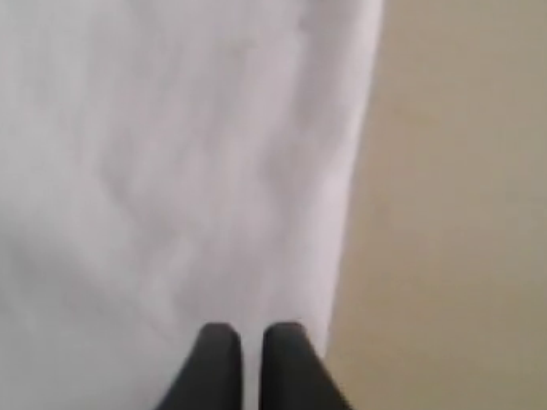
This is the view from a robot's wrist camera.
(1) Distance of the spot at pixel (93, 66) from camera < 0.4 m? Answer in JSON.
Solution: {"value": true}
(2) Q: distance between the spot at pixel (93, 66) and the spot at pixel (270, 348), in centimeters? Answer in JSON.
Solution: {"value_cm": 9.2}
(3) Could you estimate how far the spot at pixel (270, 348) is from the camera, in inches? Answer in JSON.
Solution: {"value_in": 4.2}
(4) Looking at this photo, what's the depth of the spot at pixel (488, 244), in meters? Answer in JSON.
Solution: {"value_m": 0.171}
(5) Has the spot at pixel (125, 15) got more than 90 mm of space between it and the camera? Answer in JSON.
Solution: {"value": true}
